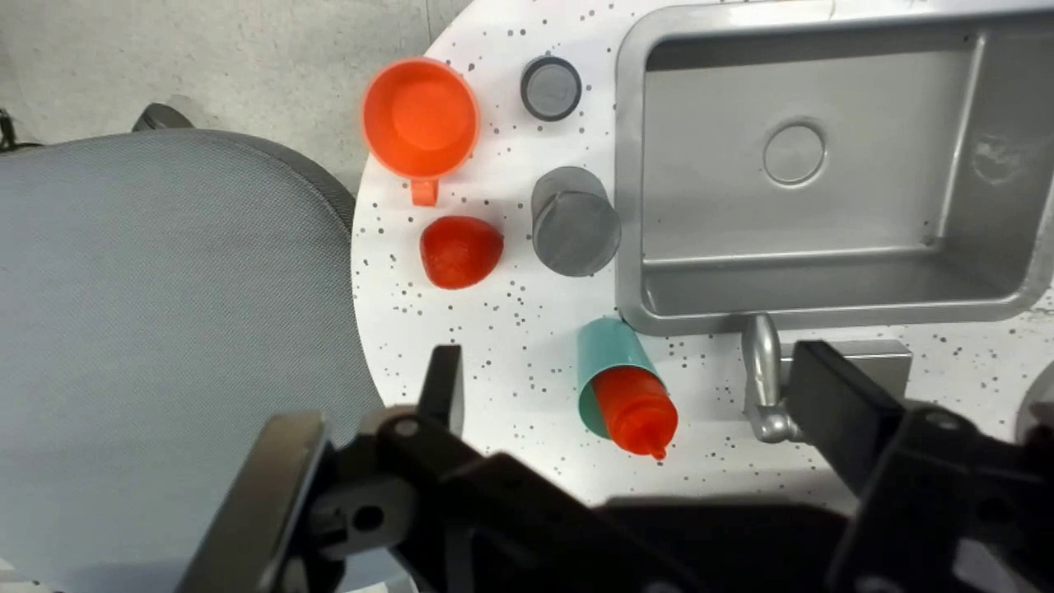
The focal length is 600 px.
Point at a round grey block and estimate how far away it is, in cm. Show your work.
Pixel: (576, 235)
Opposite edges: (533, 221), (619, 221)
Apparent span = 619 − 533 = 86 px
Real span ≈ 4.0 cm
Distance from the camera = focal length × real span ÷ apparent span = 600 × 4.0 ÷ 86 = 27.9 cm
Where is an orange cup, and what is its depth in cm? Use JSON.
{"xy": [418, 105], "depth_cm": 31.5}
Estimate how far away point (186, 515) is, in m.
0.573
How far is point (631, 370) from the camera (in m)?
0.309
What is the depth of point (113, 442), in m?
0.539
